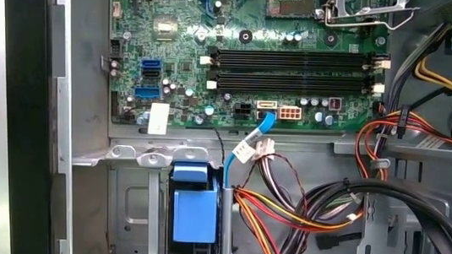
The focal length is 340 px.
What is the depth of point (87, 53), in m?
0.248
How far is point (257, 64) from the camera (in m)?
0.291
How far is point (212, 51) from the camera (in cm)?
27.4
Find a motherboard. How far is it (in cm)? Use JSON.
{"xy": [221, 38], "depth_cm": 29.3}
